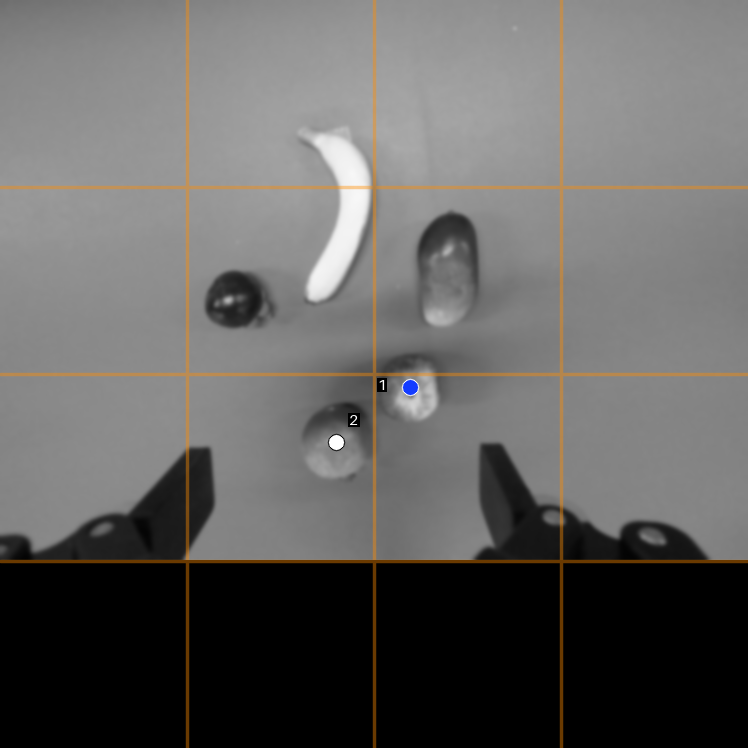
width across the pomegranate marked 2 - 7.7 centimetres
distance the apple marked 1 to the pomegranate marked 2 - 10.2 centimetres
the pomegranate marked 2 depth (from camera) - 49.0 centimetres
